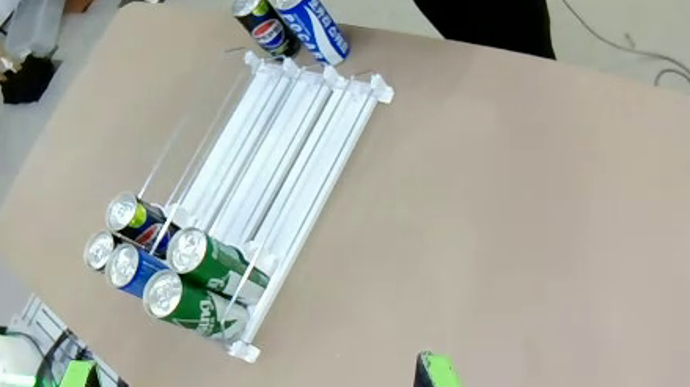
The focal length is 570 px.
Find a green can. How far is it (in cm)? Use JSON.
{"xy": [192, 307], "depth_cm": 58.6}
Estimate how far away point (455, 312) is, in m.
0.56
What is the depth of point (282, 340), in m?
0.65
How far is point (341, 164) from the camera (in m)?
0.70
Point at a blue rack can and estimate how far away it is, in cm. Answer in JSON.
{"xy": [132, 265], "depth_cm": 62.0}
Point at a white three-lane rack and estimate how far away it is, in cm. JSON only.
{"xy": [258, 181], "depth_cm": 75.7}
